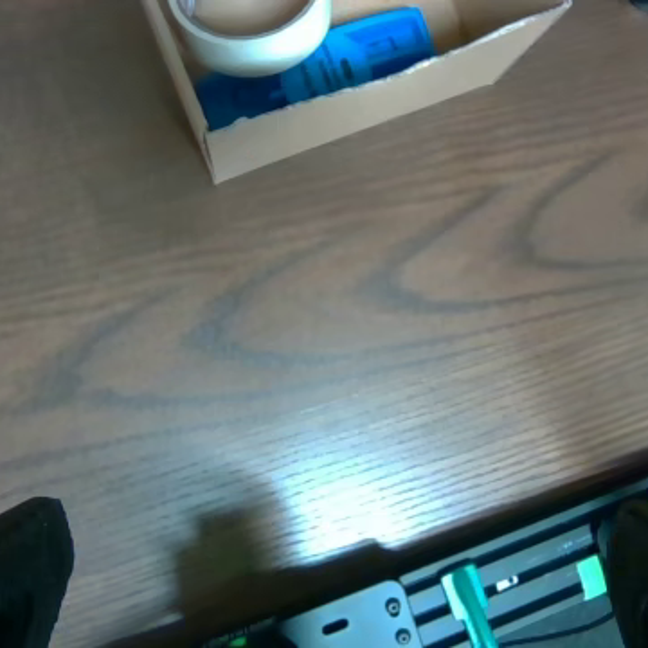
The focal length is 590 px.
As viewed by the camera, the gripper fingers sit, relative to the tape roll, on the right.
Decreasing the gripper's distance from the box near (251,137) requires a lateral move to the left.
